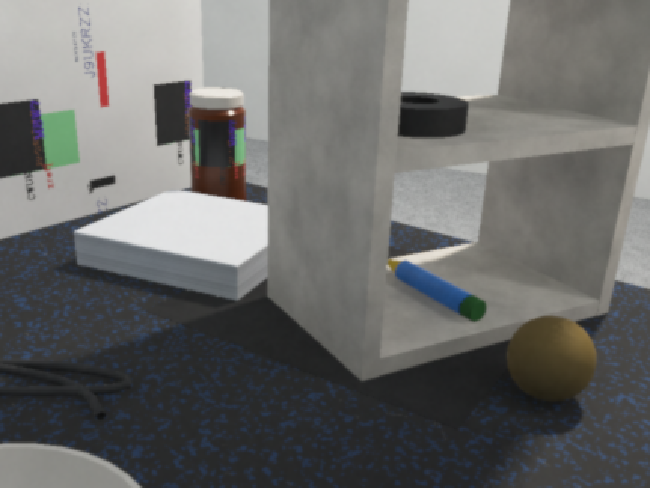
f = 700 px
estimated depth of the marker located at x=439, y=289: 22.2 inches
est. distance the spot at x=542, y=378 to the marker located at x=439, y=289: 5.4 inches
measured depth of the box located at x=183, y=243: 24.6 inches
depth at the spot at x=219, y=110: 30.1 inches
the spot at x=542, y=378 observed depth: 17.5 inches
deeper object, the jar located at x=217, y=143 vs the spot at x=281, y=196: the jar located at x=217, y=143
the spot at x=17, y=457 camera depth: 12.7 inches
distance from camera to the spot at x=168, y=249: 24.0 inches
